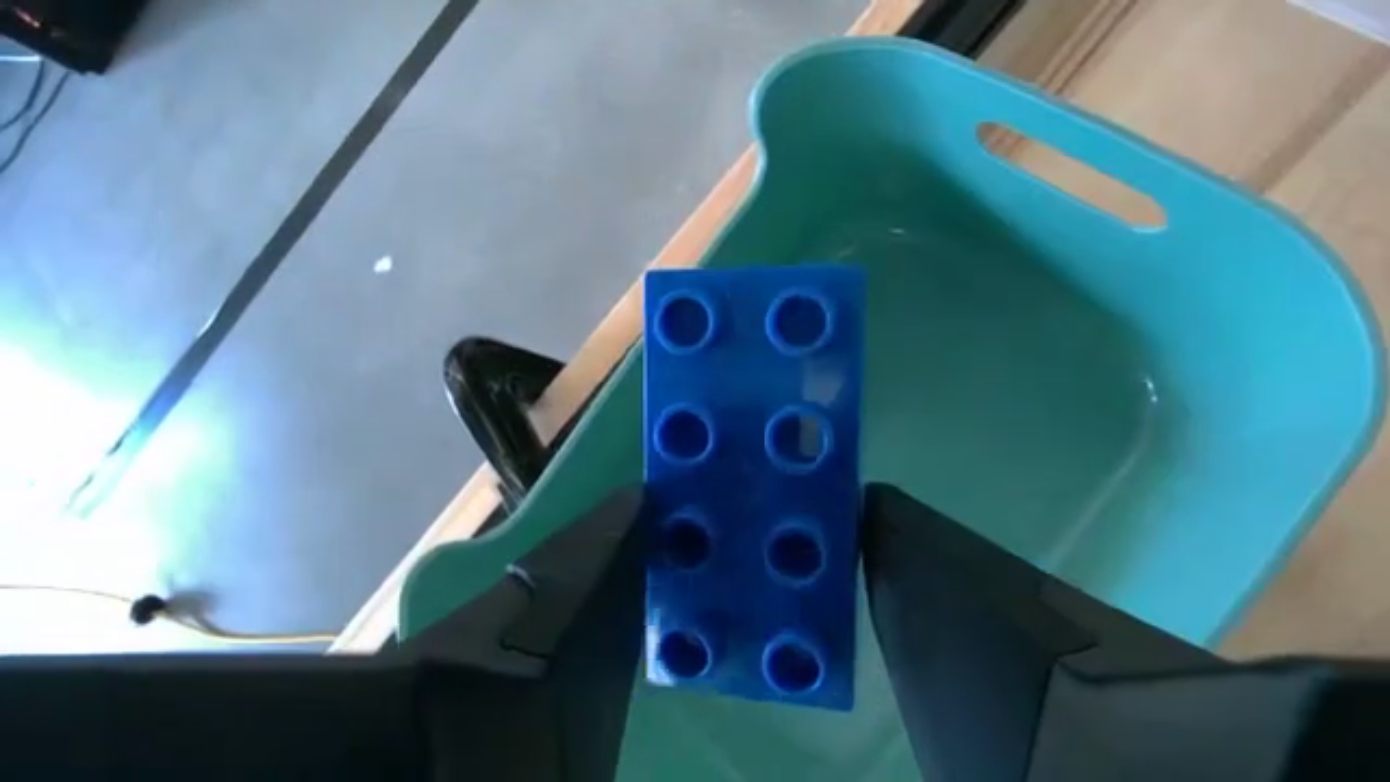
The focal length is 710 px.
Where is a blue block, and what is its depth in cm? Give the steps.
Position in the image: (754, 329)
Opposite edges: (748, 697), (755, 269)
Span in pixels = √((755 - 748)² + (697 - 269)²) = 428 px
Real span ≈ 6.1 cm
Depth = focal length · real span / span in pixels = 710 · 6.1 / 428 = 10.1 cm
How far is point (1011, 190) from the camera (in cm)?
18.4
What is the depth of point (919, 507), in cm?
9.6
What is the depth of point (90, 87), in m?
1.91
